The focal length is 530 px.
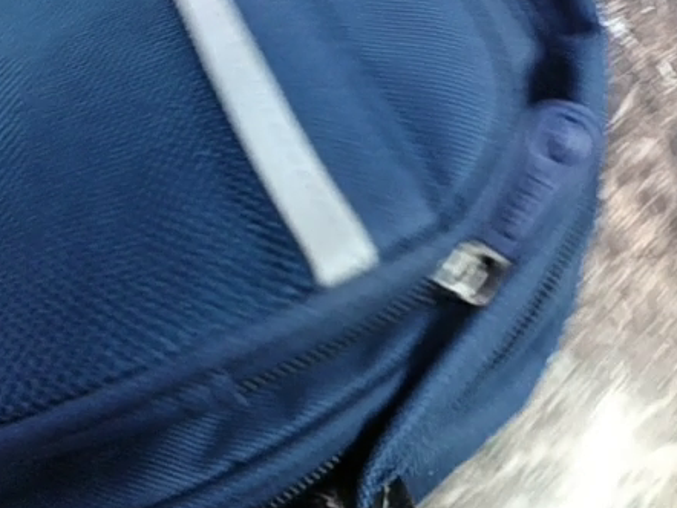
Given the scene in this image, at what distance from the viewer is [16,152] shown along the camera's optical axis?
0.086 meters

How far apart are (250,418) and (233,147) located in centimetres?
4.5

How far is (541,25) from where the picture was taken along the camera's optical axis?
0.125m

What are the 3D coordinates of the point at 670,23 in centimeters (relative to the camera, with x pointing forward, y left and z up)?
(23.8, -19.0, 12.9)

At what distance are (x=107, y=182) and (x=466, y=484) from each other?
127 millimetres

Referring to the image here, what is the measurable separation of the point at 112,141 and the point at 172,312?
0.036 m

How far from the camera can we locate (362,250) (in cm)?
8.2

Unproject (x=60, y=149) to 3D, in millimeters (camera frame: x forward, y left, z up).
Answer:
(87, 52, 19)

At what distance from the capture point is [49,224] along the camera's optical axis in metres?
0.081

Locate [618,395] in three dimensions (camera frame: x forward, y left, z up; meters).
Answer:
(0.154, -0.092, -0.048)

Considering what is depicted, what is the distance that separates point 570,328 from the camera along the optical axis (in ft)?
0.538

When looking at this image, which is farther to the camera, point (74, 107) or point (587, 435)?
point (587, 435)

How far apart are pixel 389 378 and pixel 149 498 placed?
44 mm

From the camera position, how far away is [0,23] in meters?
0.098

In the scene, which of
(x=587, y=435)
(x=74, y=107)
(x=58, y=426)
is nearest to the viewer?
(x=58, y=426)

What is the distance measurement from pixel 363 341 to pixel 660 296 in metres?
0.144

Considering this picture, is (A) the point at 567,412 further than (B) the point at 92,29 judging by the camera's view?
Yes

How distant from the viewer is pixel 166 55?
0.097m

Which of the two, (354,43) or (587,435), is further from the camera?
(587,435)

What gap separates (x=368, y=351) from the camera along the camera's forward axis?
3.27 inches

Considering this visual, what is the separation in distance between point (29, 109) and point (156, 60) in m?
0.028

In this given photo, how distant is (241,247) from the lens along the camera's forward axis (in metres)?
0.081

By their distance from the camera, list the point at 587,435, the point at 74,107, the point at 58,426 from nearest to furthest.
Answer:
the point at 58,426, the point at 74,107, the point at 587,435
